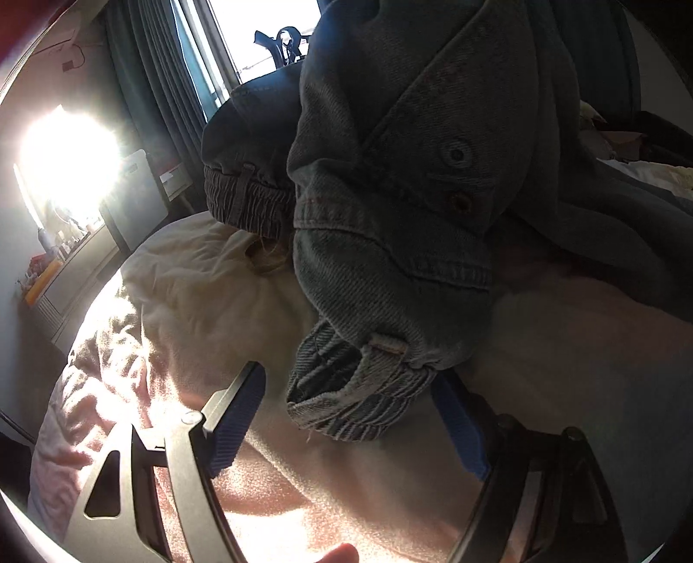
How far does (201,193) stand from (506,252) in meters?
1.579

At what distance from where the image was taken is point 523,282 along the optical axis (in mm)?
160

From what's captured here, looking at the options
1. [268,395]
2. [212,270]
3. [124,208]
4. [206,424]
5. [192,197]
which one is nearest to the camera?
[206,424]

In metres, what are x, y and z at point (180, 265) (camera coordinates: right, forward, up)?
(-0.209, 0.291, 0.037)

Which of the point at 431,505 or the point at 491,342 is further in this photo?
the point at 491,342

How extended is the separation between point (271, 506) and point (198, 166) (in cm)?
158.4

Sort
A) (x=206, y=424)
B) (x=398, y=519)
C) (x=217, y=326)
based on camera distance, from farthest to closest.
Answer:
(x=217, y=326), (x=398, y=519), (x=206, y=424)

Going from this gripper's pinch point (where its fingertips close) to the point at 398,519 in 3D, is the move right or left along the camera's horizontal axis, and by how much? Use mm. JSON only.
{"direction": "right", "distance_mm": 26}

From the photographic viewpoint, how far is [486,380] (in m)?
0.128

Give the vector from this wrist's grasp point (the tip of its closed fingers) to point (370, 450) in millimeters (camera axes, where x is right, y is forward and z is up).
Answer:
(14, -6, -48)

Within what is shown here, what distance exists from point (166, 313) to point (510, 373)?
314 mm

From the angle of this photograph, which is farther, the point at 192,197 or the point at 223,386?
the point at 192,197

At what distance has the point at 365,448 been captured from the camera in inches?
4.96

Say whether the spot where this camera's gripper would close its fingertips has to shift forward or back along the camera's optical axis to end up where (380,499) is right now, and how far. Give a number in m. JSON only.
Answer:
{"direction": "back", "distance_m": 0.026}

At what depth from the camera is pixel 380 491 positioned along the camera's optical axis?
0.108 m

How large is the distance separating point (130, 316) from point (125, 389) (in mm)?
114

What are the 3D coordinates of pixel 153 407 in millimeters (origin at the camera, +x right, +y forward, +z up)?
(-161, 167, -95)

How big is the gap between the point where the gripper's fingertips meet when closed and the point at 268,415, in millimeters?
67

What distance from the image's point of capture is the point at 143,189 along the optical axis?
0.772 meters

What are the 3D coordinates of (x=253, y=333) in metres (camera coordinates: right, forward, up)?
(-0.071, 0.196, -0.030)

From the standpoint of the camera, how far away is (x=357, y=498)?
0.108 m

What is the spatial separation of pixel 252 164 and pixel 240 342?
0.134m

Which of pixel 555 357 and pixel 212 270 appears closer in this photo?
pixel 555 357

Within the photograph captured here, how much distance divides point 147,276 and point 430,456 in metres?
0.385

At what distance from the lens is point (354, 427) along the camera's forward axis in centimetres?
10.2

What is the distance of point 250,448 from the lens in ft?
0.453

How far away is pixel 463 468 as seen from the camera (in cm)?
10.2
